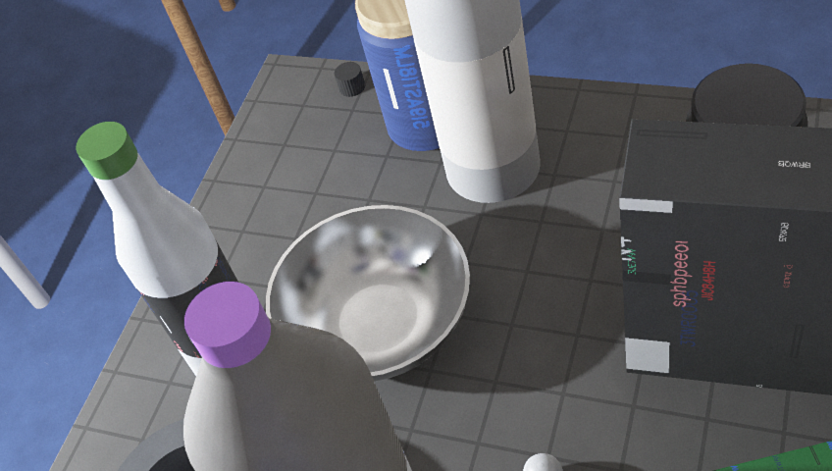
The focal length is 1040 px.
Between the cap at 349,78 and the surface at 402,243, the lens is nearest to the surface at 402,243.
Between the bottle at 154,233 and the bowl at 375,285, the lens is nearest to the bottle.
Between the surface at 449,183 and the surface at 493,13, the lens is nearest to the surface at 493,13.
